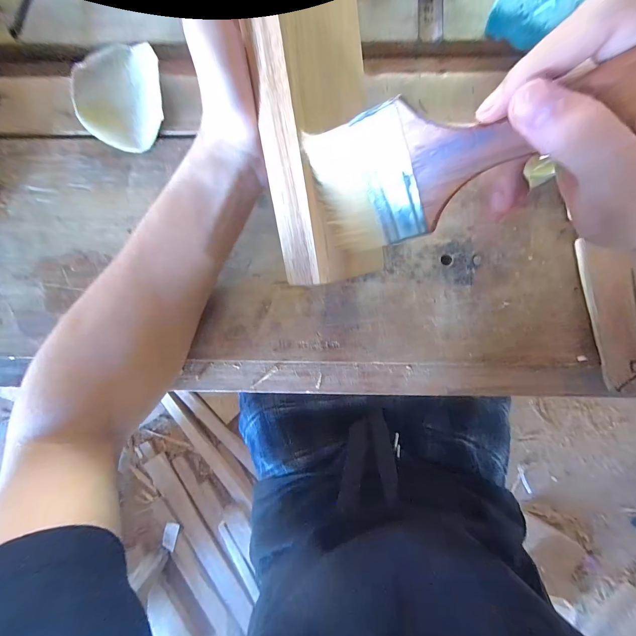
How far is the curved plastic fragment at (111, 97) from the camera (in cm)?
26.9
